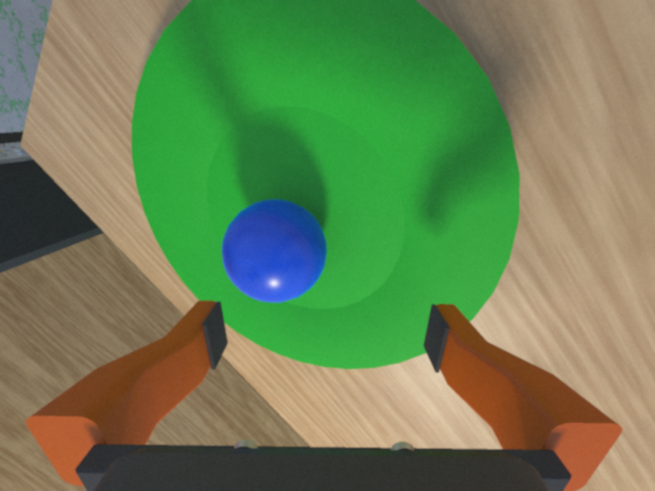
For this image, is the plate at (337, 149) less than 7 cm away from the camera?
No.
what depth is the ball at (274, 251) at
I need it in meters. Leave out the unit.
0.118
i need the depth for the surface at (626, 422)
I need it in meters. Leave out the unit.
0.161
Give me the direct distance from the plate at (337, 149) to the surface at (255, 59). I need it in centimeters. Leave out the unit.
5.7
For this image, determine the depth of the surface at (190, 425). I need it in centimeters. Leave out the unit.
50.2
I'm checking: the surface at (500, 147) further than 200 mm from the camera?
No.
